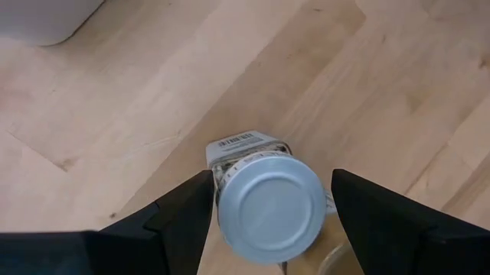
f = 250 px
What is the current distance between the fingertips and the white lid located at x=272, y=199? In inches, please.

~0.6 inches.

